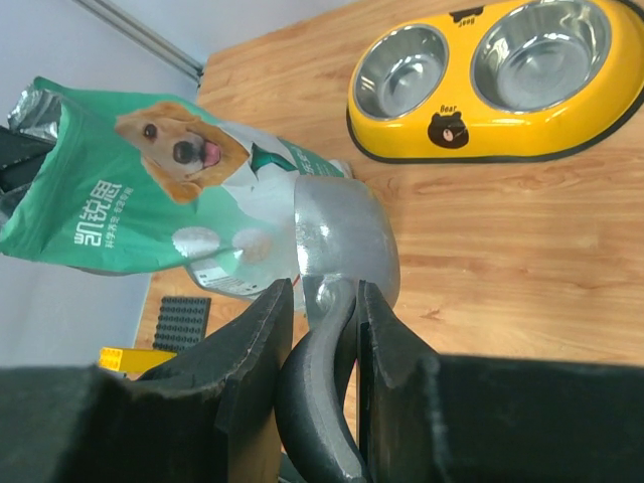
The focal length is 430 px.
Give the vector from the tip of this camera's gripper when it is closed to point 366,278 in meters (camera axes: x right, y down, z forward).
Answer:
(0.019, -0.003, 0.017)

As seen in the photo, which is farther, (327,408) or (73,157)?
(73,157)

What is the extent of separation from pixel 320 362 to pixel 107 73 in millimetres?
945

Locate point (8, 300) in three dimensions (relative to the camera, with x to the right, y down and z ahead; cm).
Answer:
(-53.2, 10.0, 74.6)

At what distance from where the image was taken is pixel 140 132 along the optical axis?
363 mm

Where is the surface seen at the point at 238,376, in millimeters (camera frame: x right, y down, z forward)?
(-14, 23, 74)

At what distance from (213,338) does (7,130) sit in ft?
1.32

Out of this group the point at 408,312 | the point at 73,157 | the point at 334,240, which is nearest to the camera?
the point at 334,240

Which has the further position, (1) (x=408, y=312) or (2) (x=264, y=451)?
(1) (x=408, y=312)

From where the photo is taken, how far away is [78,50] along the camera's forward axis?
821 millimetres

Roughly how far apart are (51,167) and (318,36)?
1.807 ft

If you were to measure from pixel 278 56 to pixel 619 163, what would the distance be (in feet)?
1.98

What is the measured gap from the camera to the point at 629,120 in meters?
0.42

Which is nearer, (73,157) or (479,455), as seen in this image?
(479,455)

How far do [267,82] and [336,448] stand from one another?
804 millimetres

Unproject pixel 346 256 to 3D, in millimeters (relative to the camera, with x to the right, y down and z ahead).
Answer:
(10, 6, 166)

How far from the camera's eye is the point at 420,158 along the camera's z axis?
55.9 cm

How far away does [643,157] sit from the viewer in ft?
1.33

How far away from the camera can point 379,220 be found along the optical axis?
180 millimetres

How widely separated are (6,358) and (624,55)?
0.95 metres

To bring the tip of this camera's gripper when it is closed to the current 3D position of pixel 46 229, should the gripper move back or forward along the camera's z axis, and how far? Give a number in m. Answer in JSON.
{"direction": "forward", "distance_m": 0.194}

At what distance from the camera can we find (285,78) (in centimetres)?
77.3

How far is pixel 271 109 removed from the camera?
774 mm

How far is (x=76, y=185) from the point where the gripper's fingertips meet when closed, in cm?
28.4

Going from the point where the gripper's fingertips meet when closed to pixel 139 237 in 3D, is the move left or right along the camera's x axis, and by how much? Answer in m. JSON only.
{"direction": "left", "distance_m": 0.150}

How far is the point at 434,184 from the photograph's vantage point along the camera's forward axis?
1.762 feet

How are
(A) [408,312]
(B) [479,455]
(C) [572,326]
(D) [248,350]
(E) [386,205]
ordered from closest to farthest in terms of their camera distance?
(B) [479,455] → (D) [248,350] → (C) [572,326] → (A) [408,312] → (E) [386,205]
